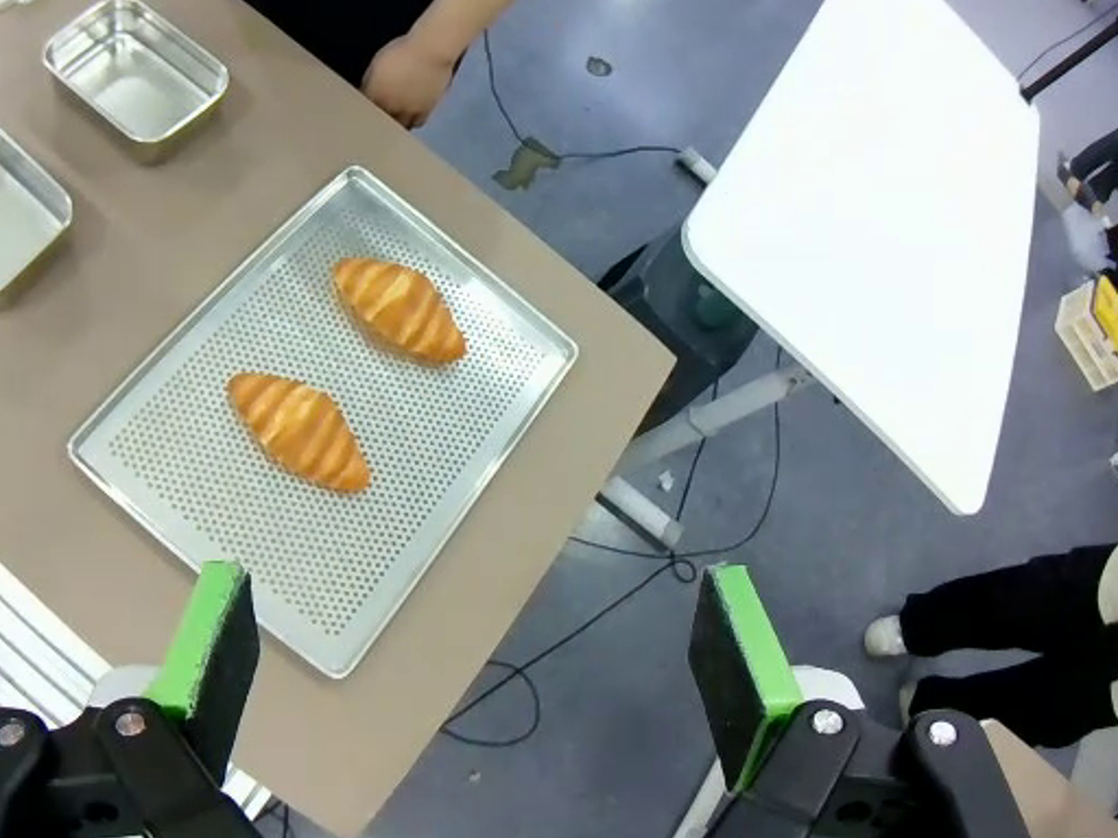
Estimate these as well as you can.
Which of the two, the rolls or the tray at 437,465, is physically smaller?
The rolls.

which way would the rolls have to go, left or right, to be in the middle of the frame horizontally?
Right.

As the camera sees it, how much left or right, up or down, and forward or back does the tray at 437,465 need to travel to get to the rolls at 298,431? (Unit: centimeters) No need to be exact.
11 centimetres to the left, 4 centimetres up, 8 centimetres back.

